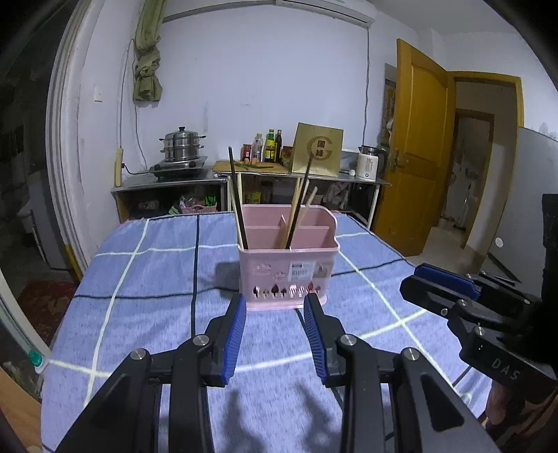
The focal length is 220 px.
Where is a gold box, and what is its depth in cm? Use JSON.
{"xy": [320, 140], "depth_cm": 113.1}
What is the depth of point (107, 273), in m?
0.349
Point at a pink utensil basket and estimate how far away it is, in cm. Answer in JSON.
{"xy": [276, 277], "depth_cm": 30.8}
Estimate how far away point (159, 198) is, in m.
1.252
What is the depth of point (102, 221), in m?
0.913
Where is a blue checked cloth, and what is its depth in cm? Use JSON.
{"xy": [132, 299], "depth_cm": 30.5}
